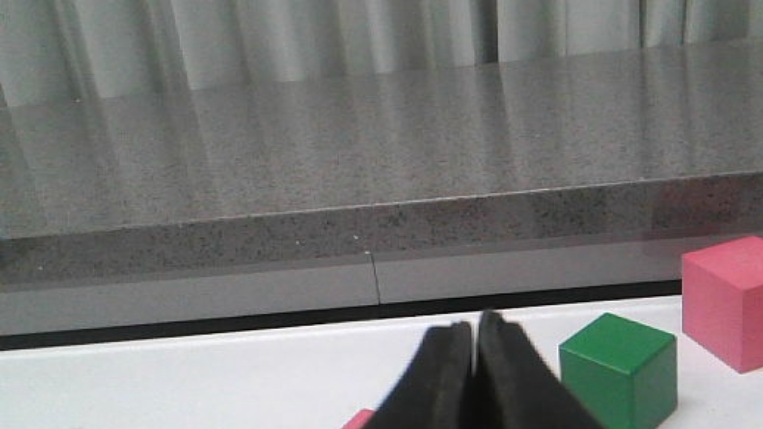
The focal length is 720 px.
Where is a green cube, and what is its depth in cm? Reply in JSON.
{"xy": [616, 361], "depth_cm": 39.6}
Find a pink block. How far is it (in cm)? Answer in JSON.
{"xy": [751, 294], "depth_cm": 43.9}
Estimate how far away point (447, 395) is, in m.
0.094
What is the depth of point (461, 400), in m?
0.097
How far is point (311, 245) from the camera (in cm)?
54.7
